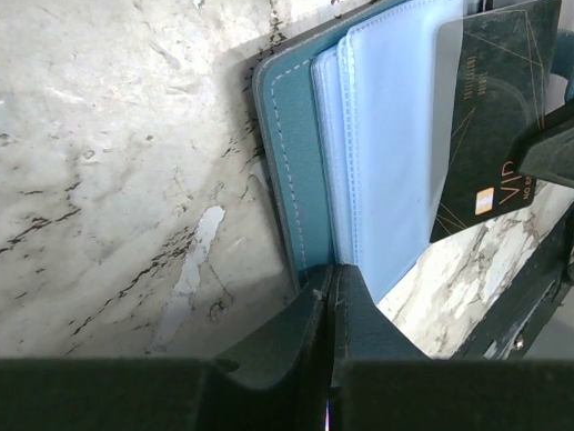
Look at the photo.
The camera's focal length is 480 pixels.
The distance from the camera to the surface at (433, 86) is 5.6 inches.
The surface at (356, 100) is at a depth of 4.7 inches.
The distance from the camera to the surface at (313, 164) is 4.8 inches.
